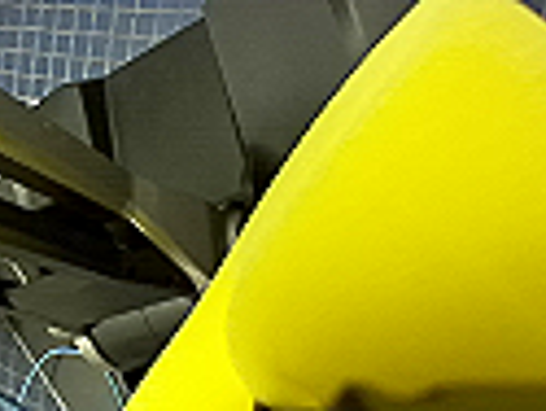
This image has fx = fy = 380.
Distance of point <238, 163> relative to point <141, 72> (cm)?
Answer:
20.9 cm
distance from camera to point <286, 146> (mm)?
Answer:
384 mm
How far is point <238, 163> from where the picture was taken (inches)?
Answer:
17.0 in
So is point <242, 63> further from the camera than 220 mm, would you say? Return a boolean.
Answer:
True
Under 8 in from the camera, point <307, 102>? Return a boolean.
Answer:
False
